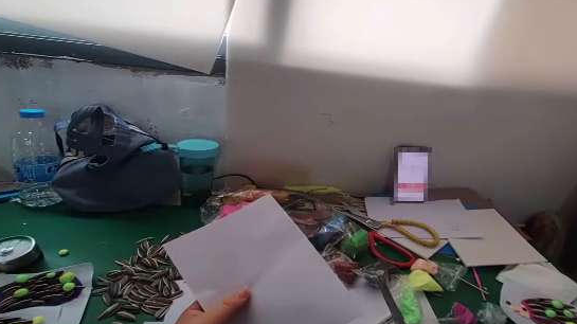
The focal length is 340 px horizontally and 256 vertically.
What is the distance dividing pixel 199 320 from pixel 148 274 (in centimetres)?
18.7

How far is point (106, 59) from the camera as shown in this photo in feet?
2.012

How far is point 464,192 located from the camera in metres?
0.777

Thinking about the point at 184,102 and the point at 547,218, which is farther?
the point at 547,218

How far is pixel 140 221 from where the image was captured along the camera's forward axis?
2.215 ft

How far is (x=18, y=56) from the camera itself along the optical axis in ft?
2.015

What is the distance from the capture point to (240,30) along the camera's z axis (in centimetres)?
56.9

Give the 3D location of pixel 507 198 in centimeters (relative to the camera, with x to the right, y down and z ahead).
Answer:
(56.8, 12.6, 82.2)

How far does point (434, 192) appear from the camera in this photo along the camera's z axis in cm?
78.8

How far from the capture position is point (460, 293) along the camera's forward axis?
529mm

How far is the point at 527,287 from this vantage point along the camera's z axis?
0.537 meters

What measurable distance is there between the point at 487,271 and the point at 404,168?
0.303 m

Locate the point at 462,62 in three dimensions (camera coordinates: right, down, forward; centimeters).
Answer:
(34.7, -26.4, 61.7)

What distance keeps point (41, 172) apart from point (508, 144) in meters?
0.955

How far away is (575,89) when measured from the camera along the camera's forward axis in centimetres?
65.1

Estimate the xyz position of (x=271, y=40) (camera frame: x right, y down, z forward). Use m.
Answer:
(-0.027, -0.285, 0.583)

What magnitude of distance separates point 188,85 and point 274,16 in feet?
0.751

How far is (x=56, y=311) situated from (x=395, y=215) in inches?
22.27

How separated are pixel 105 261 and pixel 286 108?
444 mm
